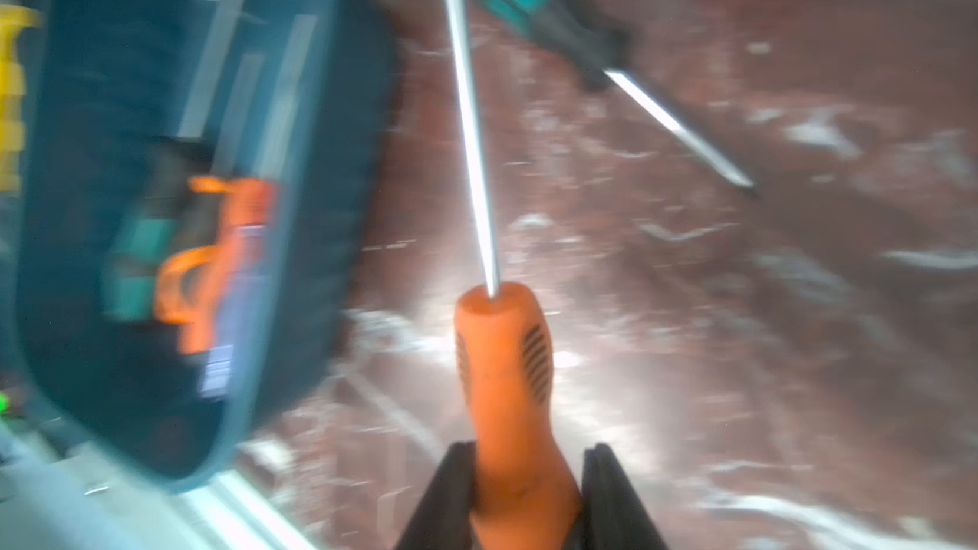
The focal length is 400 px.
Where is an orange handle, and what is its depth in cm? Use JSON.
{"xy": [247, 203], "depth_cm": 21.1}
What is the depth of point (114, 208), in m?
0.230
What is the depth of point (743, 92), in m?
0.167
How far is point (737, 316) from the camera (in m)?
0.171
